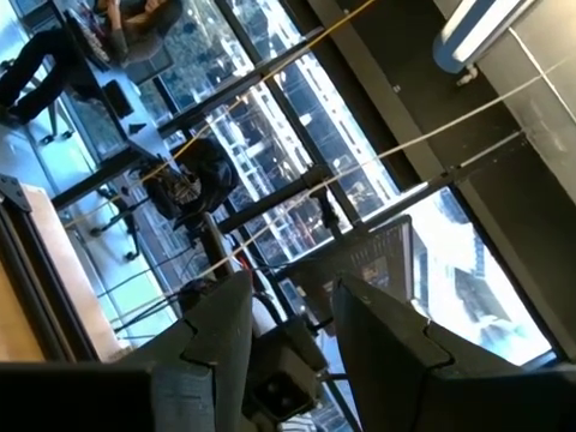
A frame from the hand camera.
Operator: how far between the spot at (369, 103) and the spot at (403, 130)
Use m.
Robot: 0.36
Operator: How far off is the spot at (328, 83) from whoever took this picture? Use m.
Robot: 3.32
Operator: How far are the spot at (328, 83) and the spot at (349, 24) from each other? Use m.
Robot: 0.52
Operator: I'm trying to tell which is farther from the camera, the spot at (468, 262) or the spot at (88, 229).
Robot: spot at (468, 262)
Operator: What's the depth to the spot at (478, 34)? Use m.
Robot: 2.01
